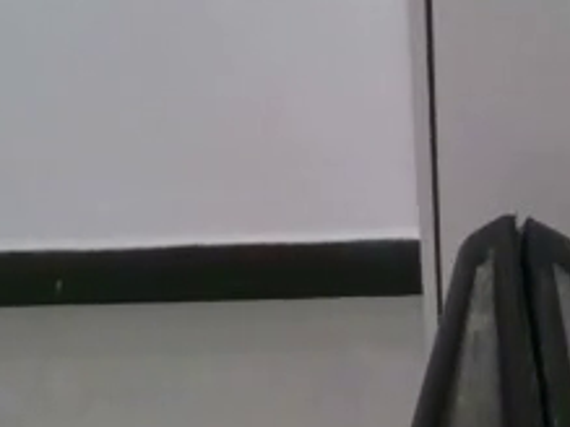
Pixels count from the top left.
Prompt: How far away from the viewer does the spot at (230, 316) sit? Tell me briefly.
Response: Depth: 0.991 metres.

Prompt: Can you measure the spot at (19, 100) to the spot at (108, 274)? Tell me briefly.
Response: Close to 0.211 metres.

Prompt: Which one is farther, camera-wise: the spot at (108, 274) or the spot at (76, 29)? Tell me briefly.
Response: The more distant is the spot at (108, 274).

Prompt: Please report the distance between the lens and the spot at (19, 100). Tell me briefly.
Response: Estimated at 0.905 metres.

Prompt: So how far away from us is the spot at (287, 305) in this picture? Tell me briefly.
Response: Approximately 0.989 metres.

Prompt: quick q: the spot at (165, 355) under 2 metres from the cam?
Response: Yes

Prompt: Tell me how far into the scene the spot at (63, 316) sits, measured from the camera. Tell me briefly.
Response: It's about 1.030 metres away.

